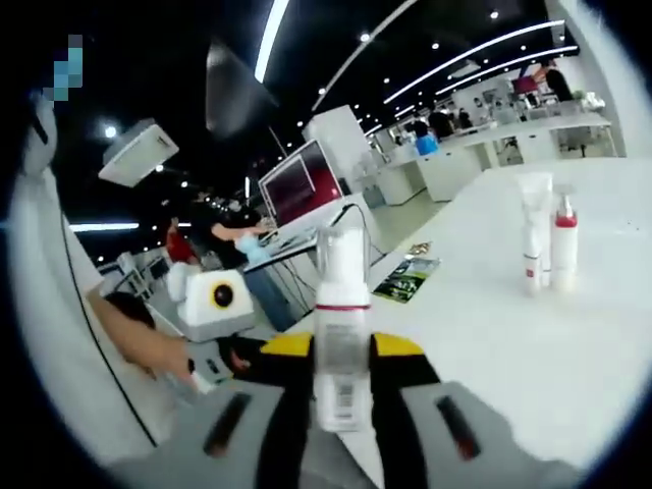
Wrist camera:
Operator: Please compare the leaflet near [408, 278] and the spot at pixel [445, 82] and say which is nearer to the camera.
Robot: the leaflet near [408, 278]
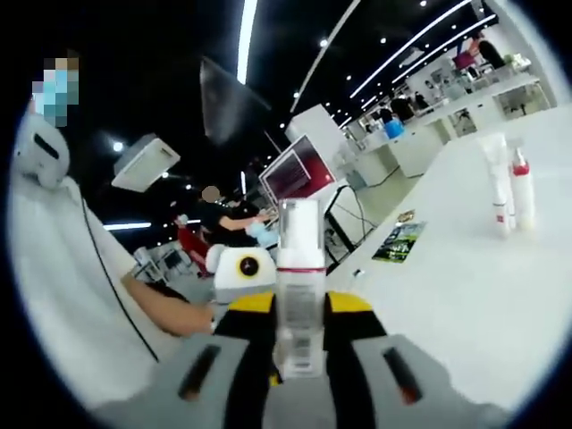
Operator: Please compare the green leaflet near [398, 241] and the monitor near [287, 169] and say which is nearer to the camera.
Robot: the green leaflet
